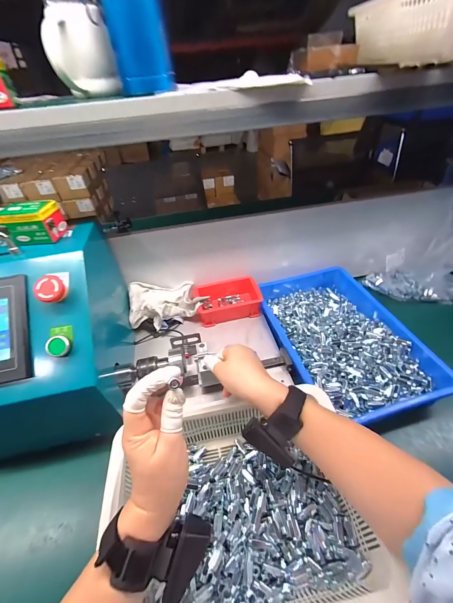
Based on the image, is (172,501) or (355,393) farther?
(355,393)

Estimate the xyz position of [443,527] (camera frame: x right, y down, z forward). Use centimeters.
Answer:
(19.1, 19.9, 22.9)

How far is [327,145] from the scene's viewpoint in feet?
6.682

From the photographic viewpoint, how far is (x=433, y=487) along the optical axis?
9.84 inches

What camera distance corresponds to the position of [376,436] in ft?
0.982

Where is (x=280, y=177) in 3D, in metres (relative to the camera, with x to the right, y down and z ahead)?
(0.444, -1.012, 2.120)

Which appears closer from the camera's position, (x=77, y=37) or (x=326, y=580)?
(x=326, y=580)

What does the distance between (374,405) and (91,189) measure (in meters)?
2.207

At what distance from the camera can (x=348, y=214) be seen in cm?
66.0

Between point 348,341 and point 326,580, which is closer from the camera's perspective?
point 326,580

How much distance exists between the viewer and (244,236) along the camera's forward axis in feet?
2.337

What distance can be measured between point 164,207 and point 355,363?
2.165 meters

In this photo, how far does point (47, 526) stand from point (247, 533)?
29.1cm

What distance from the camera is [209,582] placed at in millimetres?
310

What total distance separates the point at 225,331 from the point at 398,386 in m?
0.346

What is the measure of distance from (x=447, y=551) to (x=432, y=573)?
0.023 meters

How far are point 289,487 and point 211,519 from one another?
117mm

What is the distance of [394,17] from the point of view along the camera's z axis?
1.339ft

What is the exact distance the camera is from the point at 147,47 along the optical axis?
1.076 feet

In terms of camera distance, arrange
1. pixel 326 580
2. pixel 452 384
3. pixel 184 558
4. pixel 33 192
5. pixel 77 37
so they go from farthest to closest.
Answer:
pixel 33 192 → pixel 452 384 → pixel 77 37 → pixel 326 580 → pixel 184 558

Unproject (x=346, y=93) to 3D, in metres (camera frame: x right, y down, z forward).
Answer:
(0.173, -0.301, 0.374)

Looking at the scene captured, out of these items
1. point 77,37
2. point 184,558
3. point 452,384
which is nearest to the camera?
point 184,558

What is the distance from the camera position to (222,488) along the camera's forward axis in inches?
14.97
